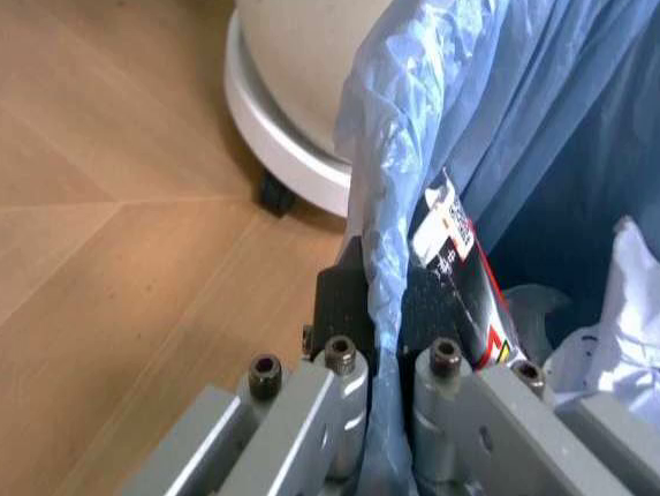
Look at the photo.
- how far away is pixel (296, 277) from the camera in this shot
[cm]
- About 51.7 cm.
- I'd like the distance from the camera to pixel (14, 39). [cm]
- About 54.4 cm.
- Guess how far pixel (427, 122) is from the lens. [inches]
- About 4.8 in.
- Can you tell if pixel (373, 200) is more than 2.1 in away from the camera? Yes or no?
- Yes.
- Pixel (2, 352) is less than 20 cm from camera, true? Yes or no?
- No.
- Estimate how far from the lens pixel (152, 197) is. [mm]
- About 504 mm.
